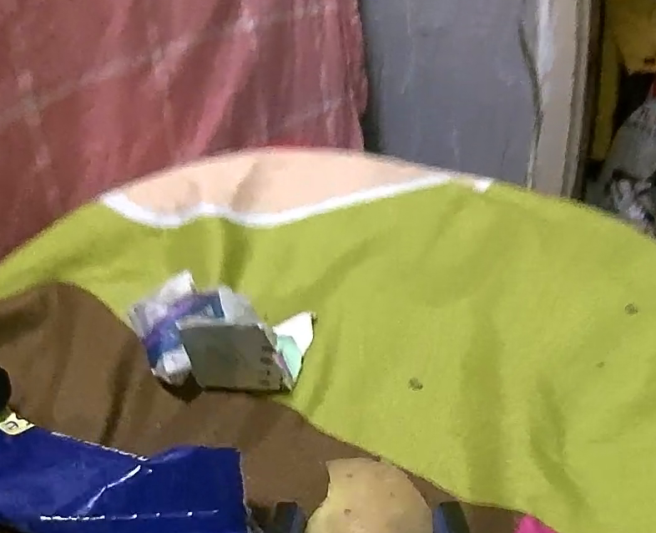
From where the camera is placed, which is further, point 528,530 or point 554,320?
point 554,320

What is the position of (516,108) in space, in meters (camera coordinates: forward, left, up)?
(0.580, -0.222, 0.203)

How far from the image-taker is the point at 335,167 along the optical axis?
0.290m

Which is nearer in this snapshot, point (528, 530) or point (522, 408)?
point (528, 530)

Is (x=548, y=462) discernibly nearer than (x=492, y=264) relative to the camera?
Yes

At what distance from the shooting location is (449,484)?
13.4 cm

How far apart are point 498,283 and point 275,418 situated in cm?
10.9

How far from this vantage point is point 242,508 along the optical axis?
11.2cm

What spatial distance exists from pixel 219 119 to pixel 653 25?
134.0cm

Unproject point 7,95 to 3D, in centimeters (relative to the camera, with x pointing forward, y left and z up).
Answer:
(25.6, 19.1, 11.5)

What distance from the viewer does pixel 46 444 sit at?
0.133 metres

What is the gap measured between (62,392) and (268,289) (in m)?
0.099

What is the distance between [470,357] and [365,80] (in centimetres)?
48.9

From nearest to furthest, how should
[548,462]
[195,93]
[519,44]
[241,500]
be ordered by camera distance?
[241,500] < [548,462] < [195,93] < [519,44]

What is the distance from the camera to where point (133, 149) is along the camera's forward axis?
34.5 centimetres

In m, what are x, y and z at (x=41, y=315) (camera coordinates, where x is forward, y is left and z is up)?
(0.214, 0.135, -0.016)

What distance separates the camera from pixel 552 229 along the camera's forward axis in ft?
0.801

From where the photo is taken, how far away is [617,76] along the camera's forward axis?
1225mm

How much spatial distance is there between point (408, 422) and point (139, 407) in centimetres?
9.9

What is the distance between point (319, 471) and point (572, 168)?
1.964 feet

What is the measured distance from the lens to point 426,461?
142 millimetres

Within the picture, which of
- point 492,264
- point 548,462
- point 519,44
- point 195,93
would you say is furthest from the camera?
point 519,44

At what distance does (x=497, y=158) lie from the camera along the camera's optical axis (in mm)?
625
